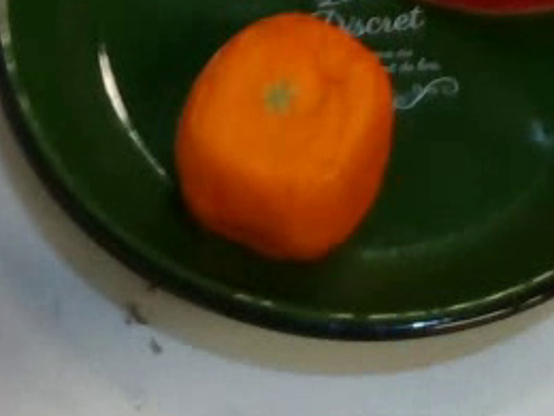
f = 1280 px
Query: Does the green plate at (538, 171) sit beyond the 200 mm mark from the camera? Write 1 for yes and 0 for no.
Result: 1
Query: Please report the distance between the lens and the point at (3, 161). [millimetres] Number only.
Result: 399
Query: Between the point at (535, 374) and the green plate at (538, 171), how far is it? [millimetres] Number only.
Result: 64
